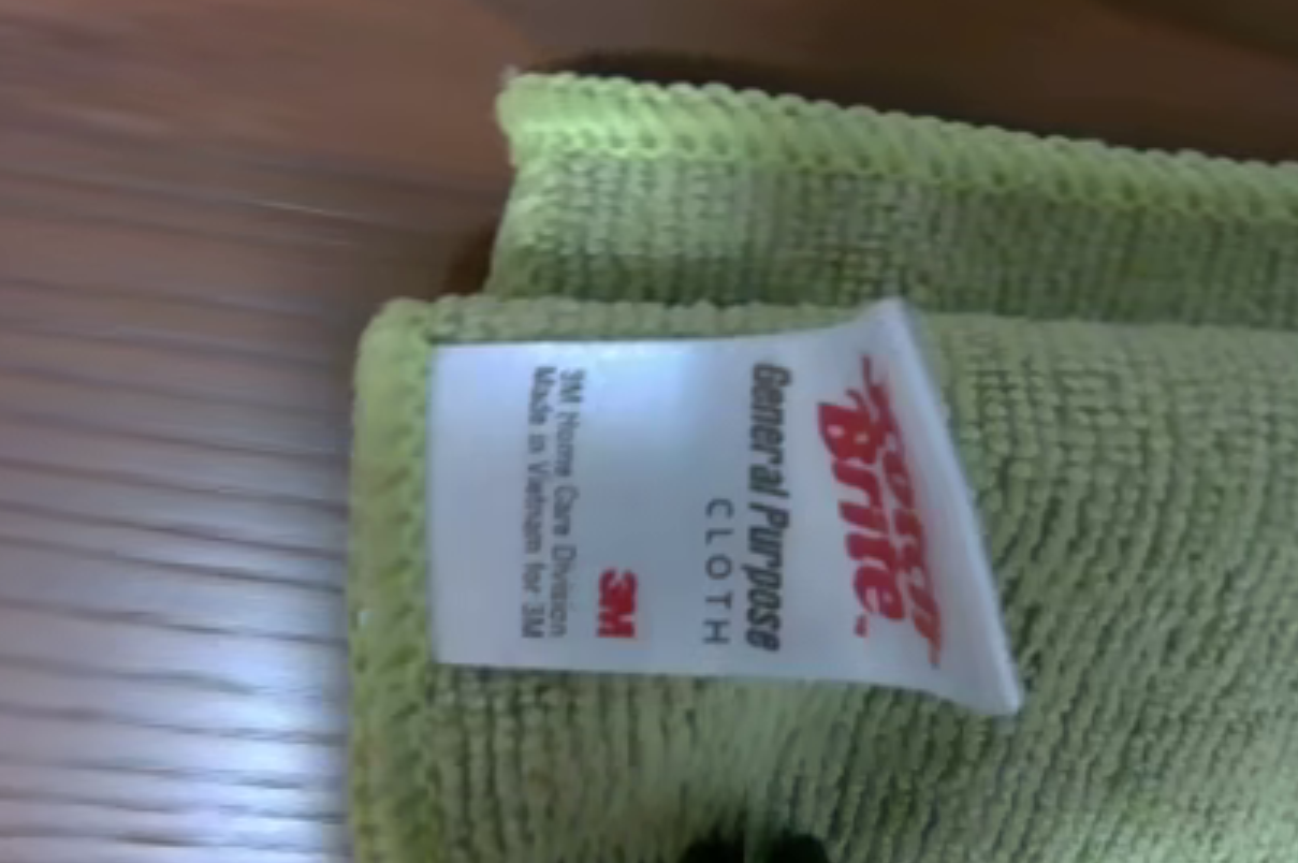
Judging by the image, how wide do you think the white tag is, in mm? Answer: 26
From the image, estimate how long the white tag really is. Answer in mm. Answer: 42
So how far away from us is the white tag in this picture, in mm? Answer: 81
